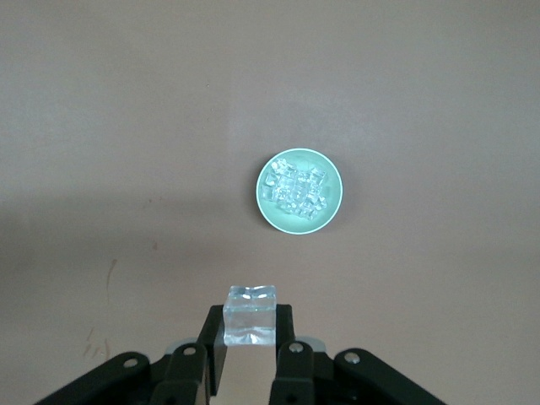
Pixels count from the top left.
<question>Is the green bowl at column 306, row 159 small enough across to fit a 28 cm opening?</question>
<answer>yes</answer>
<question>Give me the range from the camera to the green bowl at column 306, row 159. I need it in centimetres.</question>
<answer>53.6 cm</answer>
